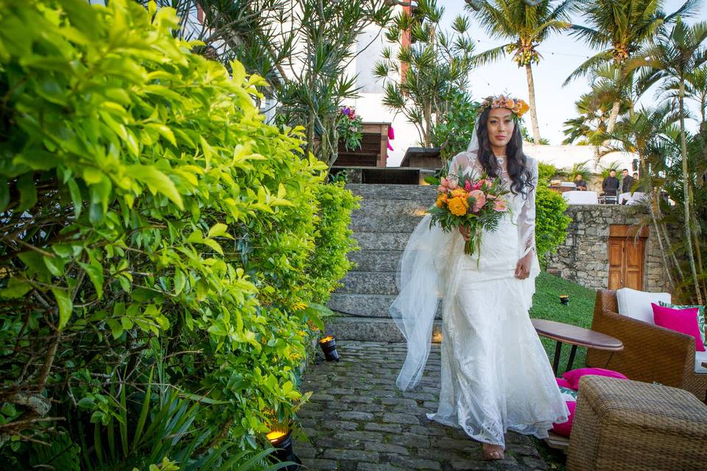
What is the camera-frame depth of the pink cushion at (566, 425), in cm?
298.0
